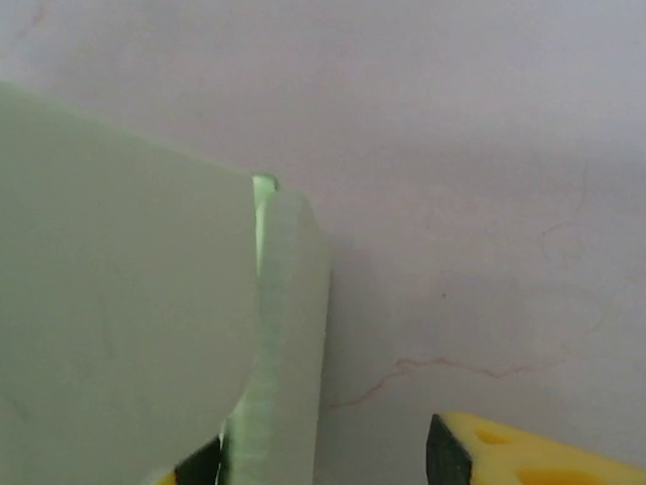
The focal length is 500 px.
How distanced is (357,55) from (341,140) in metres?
0.02

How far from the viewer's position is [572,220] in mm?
113

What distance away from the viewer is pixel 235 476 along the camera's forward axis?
0.08 m

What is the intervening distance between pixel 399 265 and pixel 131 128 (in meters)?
0.09

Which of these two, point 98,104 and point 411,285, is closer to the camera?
point 411,285

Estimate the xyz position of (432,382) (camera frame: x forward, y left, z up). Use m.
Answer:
(0.115, -0.026, -0.033)

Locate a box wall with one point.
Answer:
(284,370)

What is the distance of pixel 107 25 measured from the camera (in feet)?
0.51

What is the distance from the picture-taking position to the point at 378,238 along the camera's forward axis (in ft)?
0.41

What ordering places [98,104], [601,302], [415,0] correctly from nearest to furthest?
[601,302], [415,0], [98,104]

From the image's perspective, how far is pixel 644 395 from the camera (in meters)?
0.10

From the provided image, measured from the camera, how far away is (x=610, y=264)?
0.359 feet

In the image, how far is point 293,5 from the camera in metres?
0.14

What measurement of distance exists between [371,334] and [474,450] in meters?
0.05

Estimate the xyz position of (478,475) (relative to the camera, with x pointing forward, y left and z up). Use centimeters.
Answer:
(6.7, -2.1, -3.2)

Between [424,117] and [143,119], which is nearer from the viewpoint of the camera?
[424,117]

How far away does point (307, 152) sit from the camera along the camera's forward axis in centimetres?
13.2

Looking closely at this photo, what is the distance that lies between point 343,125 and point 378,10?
3.2cm
